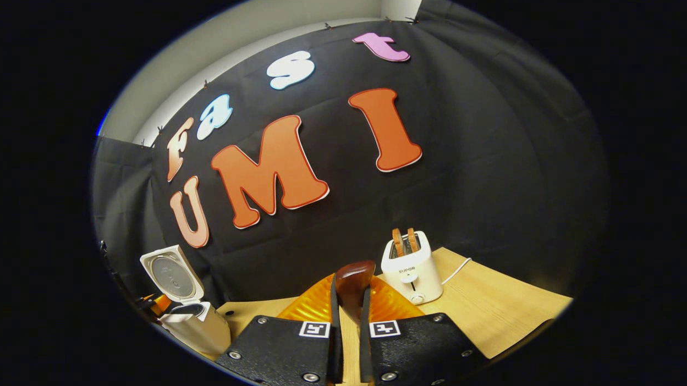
What's the z-distance of the spot at x=389, y=177 from the camera? Use inches. -> Maybe 14.3 inches.
Determine whether the spot at x=368, y=309 is positioned farther from the camera than the spot at x=321, y=204. -> No.
What's the as-the-crow-flies distance from the spot at x=368, y=309 to the spot at x=321, y=204? Use inches. -> It's about 12.2 inches.
please estimate depth for the spot at x=258, y=194
Use inches. -> I'd estimate 14.9 inches.
Depth to the spot at x=207, y=167, please. Use inches. -> 15.0 inches, roughly.
